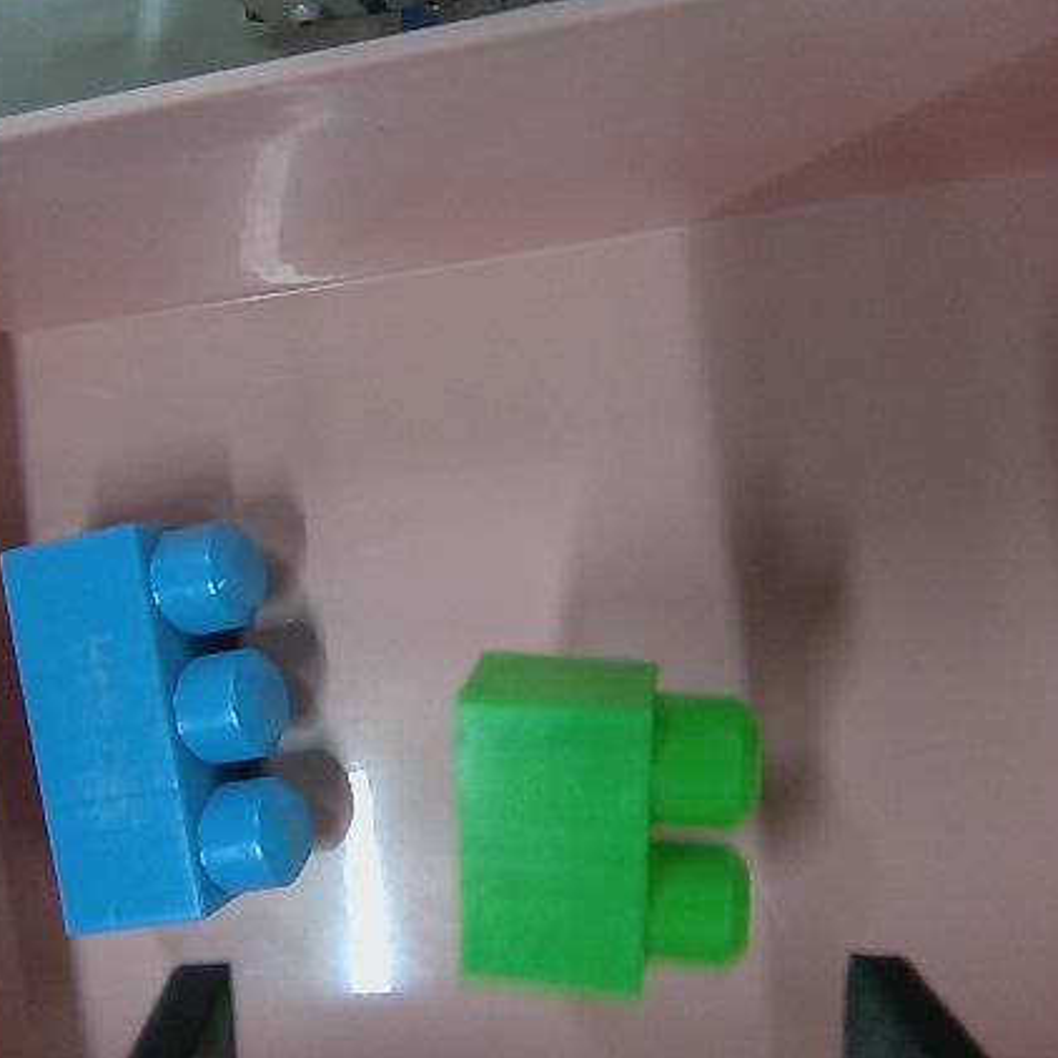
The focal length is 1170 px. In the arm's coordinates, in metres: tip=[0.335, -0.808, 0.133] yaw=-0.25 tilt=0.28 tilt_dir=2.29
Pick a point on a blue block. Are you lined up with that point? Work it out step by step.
Blue block: at (139, 705)
Where the gripper would land: (596, 886)
Error right in the picture: about -0.109 m
Error up in the picture: about 0.036 m
Picture right, in the arm's axes = (cos(yaw), sin(yaw)) = (cos(-0.25), sin(-0.25)) = (0.969, -0.247)
Picture up, in the arm's axes = (-sin(yaw), cos(yaw)) = (0.247, 0.969)
Move = error right * picture right + error up * picture up = -0.109 * (0.969, -0.247) + 0.036 * (0.247, 0.969) = (-0.097, 0.062) m
Goal = tip + move = (0.335, -0.808) + (-0.097, 0.062) = (0.238, -0.746) m
Length of the move = sqrt((-0.097)^2 + 0.062^2) = 0.115 m
Lined up (within 0.02 m)? 0.115 >= 0.02, so no
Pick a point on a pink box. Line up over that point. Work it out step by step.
Pink box: at (770, 339)
Where the gripper would land: (596, 886)
Error right in the picture: about 0.039 m
Error up in the picture: about 0.117 m
Picture right, in the arm's axes = (cos(yaw), sin(yaw)) = (cos(-0.25), sin(-0.25)) = (0.969, -0.247)
Picture up, in the arm's axes = (-sin(yaw), cos(yaw)) = (0.247, 0.969)
Move = error right * picture right + error up * picture up = 0.039 * (0.969, -0.247) + 0.117 * (0.247, 0.969) = (0.067, 0.104) m
Goal = tip + move = (0.335, -0.808) + (0.067, 0.104) = (0.402, -0.704) m
Length of the move = sqrt(0.067^2 + 0.104^2) = 0.124 m
Lined up already (within 0.02 m)? 0.124 >= 0.02, so no
